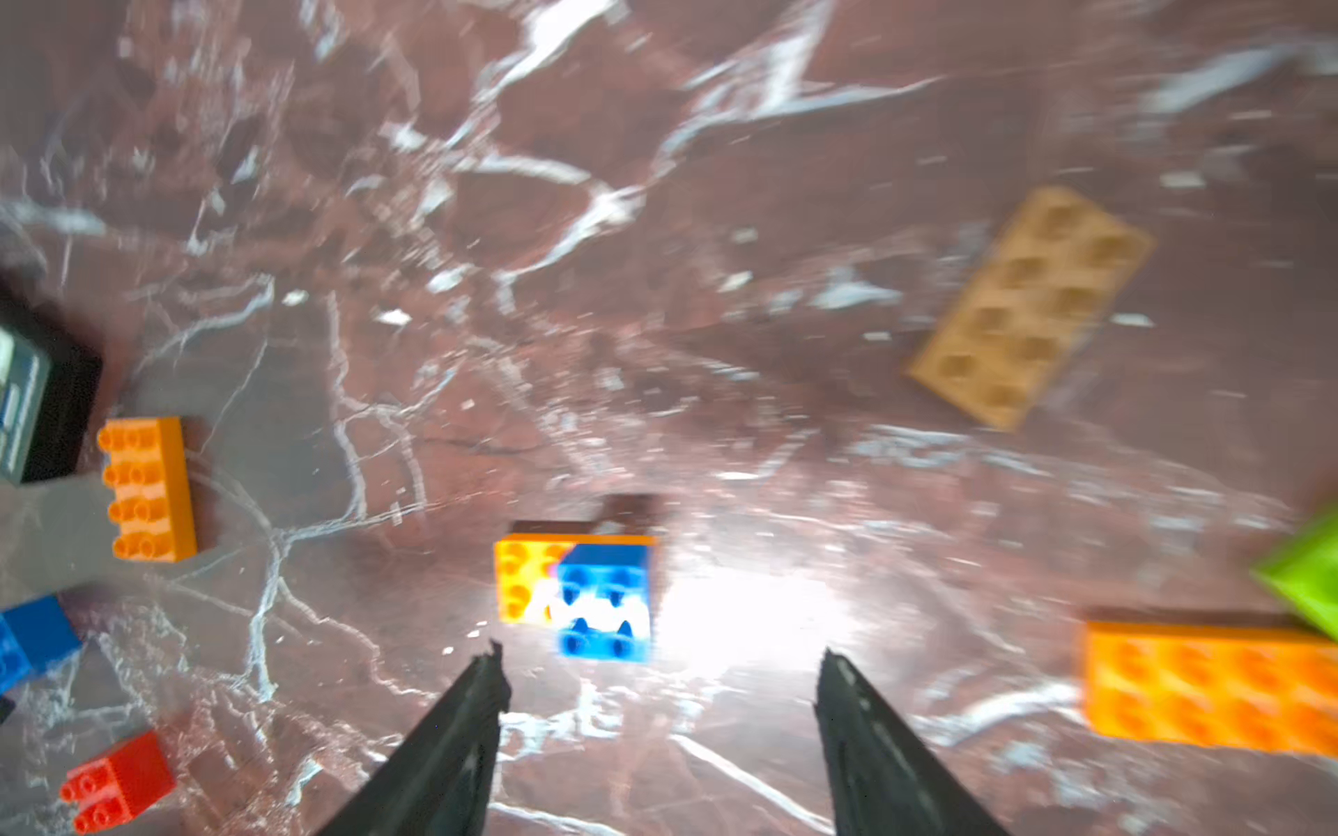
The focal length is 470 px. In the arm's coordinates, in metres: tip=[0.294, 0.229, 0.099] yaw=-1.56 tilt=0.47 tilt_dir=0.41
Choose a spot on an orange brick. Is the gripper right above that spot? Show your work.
Orange brick: at (520, 579)
Spot straight below the gripper: (704, 543)
Gap right in the image: about -0.071 m
Gap up in the image: about -0.015 m
Image right, in the arm's axes = (cos(yaw), sin(yaw)) = (cos(-1.56), sin(-1.56)) = (0.011, -1.000)
Image up, in the arm's axes = (-sin(yaw), cos(yaw)) = (1.000, 0.011)
Move = gap right * image right + gap up * image up = -0.071 * (0.011, -1.000) + (-0.015) * (1.000, 0.011) = (-0.016, 0.071) m
Target = tip + move = (0.294, 0.229) + (-0.016, 0.071) = (0.278, 0.300) m
Length of the move = sqrt((-0.016)^2 + 0.071^2) = 0.073 m
Lined up (within 0.02 m)? 0.073 >= 0.02, so no
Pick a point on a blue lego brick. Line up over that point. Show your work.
Blue lego brick: at (604, 611)
Spot straight below the gripper: (704, 543)
Gap right in the image: about -0.030 m
Gap up in the image: about -0.016 m
Image right, in the arm's axes = (cos(yaw), sin(yaw)) = (cos(-1.56), sin(-1.56)) = (0.011, -1.000)
Image up, in the arm's axes = (-sin(yaw), cos(yaw)) = (1.000, 0.011)
Move = gap right * image right + gap up * image up = -0.030 * (0.011, -1.000) + (-0.016) * (1.000, 0.011) = (-0.016, 0.030) m
Target = tip + move = (0.294, 0.229) + (-0.016, 0.030) = (0.278, 0.259) m
Length of the move = sqrt((-0.016)^2 + 0.030^2) = 0.034 m
Lined up before the move (within 0.02 m)? 0.034 >= 0.02, so no
